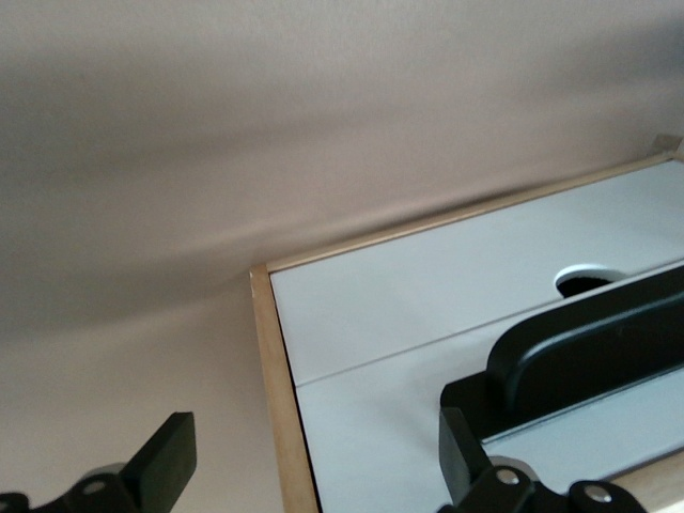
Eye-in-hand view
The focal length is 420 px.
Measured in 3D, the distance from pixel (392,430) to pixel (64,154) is 0.214 meters.
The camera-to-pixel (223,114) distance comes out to 0.227 meters.
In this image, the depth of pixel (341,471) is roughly 0.162 meters.
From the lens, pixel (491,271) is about 0.251 meters away.
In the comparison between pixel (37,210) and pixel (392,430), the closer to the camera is pixel (392,430).
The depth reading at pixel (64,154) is 0.215 meters.
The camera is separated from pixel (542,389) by 0.167 meters.
